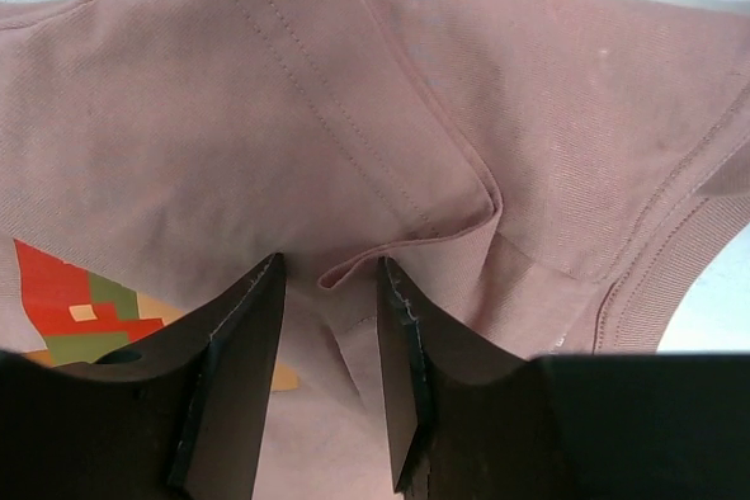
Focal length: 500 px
my fingertips and the cloth at <363, 156>, less than 7.9 cm apart? Answer: Yep
